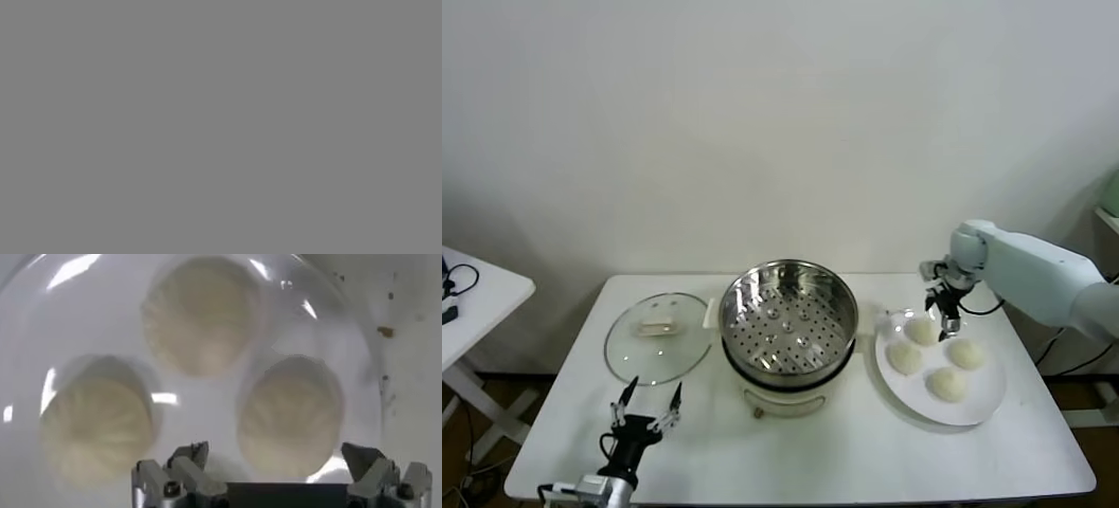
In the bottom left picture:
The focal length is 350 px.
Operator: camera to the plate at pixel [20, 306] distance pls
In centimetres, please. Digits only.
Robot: 26.7
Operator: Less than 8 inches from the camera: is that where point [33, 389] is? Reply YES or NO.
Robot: NO
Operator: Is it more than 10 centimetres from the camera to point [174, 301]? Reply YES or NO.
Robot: YES
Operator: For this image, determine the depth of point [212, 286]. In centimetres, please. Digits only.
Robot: 26.4
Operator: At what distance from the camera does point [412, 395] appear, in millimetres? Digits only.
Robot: 280
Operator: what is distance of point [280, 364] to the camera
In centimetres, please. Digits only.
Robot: 27.5
